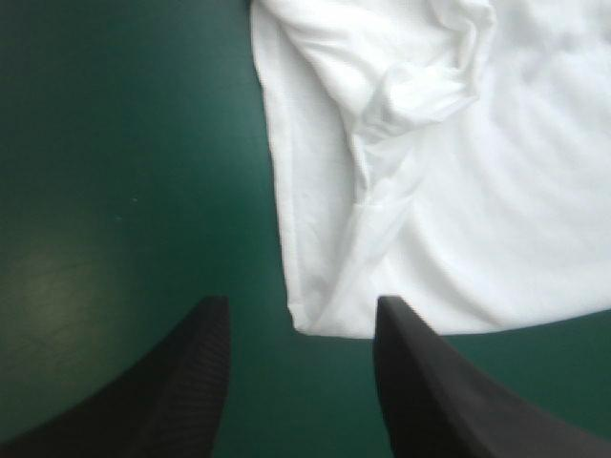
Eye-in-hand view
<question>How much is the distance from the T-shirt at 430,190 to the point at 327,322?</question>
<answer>100 millimetres</answer>
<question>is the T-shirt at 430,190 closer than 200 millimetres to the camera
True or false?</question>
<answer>False</answer>
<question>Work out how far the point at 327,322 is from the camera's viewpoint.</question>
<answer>273 millimetres</answer>
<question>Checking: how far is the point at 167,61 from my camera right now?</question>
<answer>271 millimetres</answer>
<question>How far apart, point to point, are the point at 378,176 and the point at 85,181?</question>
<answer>165 millimetres</answer>
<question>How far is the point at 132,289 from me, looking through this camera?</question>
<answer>275 millimetres</answer>
